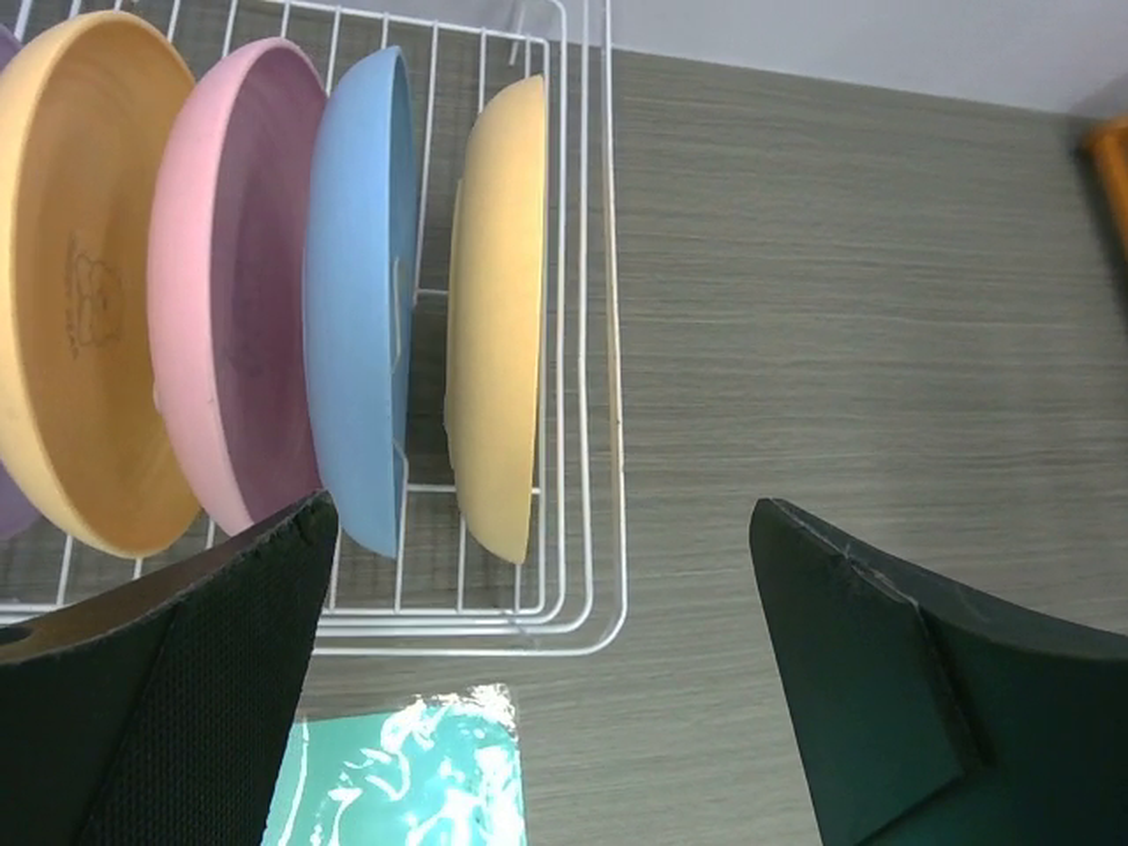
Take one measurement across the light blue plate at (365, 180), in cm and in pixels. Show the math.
Real span ≈ 15.6 cm
Edge pixels: (349, 535), (369, 57)
Apparent span = sqrt((369 - 349)^2 + (535 - 57)^2) = 478 px
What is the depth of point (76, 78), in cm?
22.4
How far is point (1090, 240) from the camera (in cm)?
54.0
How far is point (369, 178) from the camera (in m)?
0.196
